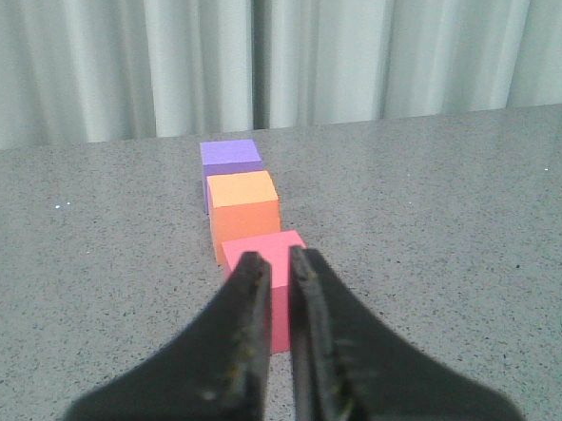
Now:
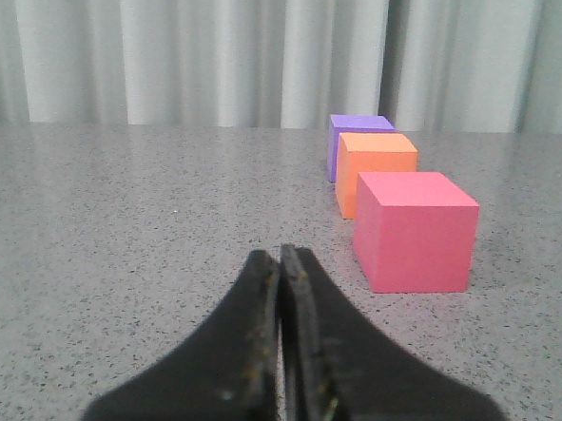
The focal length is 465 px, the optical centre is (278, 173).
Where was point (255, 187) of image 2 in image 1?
[130, 233]
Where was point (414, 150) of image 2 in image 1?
[275, 197]
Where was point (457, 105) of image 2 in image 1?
[326, 97]
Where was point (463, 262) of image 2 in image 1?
hidden
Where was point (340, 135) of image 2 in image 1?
[208, 180]
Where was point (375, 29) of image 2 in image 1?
[239, 33]
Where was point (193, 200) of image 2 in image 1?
[63, 263]
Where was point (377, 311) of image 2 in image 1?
hidden
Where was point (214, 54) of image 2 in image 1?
[71, 67]
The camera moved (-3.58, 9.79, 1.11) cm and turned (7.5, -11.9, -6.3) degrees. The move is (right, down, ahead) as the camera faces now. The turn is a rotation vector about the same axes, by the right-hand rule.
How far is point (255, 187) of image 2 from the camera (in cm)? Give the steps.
Match in image 1: (130, 233)
Lens distortion: small
Without the rotation = (130, 233) rotated by (-7.5, 11.9, 6.3) degrees = (220, 281)
Disparity in y = 281 - 187 = 94 px
Pixels from centre = 281 - 173 = 108 px
Depth = (focal length * move down - pixels from centre * move ahead) / disparity = (465 * 9.79 - 108 * 1.11) / 94 = (4552.35 - 119.88) / 94 = 4432.47 / 94 = 47.2 cm
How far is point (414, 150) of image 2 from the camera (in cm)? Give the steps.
Match in image 1: (275, 197)
Lens distortion: small
Without the rotation = (275, 197) rotated by (-7.5, 11.9, 6.3) degrees = (367, 265)
Disparity in y = 265 - 150 = 115 px
Pixels from centre = 265 - 173 = 92 px
Depth = (focal length * move down - pixels from centre * move ahead) / disparity = (465 * 9.79 - 92 * 1.11) / 115 = (4552.35 - 102.12) / 115 = 4450.23 / 115 = 38.7 cm
